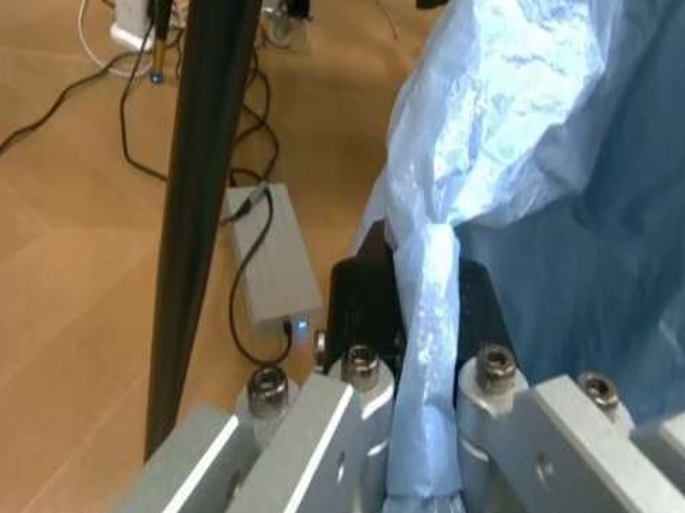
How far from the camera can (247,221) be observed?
92.7 cm

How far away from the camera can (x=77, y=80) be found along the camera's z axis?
1035 mm

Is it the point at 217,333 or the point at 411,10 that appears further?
the point at 411,10

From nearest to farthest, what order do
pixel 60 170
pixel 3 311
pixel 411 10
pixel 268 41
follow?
1. pixel 3 311
2. pixel 60 170
3. pixel 268 41
4. pixel 411 10

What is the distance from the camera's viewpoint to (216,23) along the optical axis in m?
0.30

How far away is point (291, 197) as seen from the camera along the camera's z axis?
105.1 centimetres

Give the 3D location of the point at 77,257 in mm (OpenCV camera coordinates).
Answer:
(-465, 1, 830)

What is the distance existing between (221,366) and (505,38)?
0.77m

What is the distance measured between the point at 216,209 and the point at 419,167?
309 millimetres

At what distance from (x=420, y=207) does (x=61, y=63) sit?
3.900 ft

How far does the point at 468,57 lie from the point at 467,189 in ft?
0.08

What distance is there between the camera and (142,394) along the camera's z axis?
747 mm

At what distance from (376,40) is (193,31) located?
1.31 m

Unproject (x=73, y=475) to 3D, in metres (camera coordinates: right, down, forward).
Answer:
(-0.379, 0.232, 0.667)

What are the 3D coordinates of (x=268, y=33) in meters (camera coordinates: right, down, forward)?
(-0.205, -0.476, 1.310)

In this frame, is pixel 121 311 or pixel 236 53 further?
pixel 121 311

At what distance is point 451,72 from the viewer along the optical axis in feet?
0.33

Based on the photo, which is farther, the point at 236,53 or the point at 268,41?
the point at 268,41

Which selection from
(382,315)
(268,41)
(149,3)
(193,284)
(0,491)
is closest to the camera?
(382,315)

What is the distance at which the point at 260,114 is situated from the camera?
116.4 centimetres

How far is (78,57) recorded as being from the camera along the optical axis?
42.10 inches

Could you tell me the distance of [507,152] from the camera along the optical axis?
0.10 metres

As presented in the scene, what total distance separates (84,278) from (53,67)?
1.469 ft
